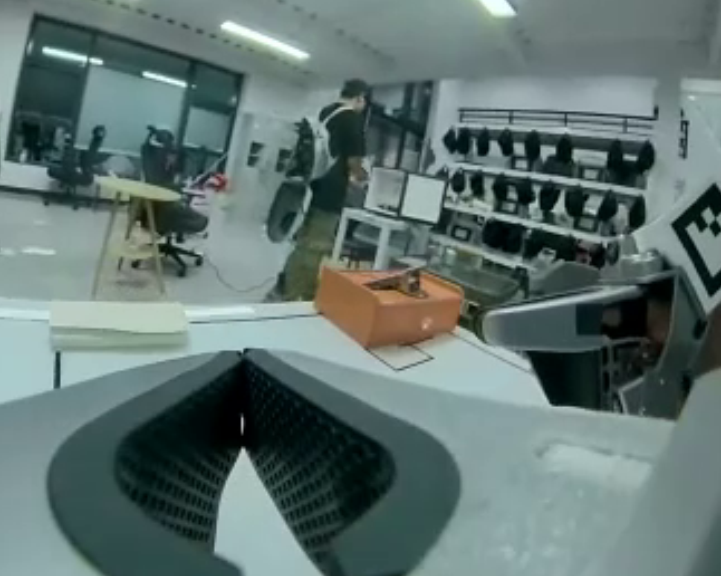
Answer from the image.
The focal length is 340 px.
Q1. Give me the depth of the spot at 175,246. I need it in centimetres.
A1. 271.2

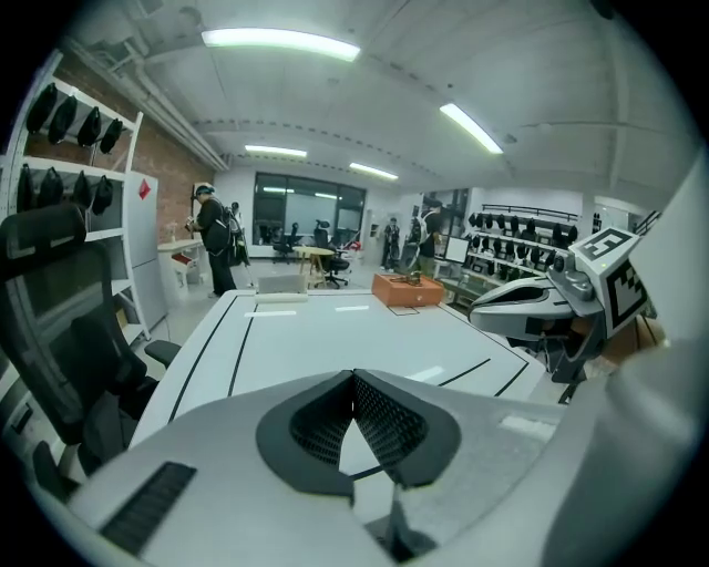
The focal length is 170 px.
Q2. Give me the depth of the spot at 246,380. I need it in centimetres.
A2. 21.3

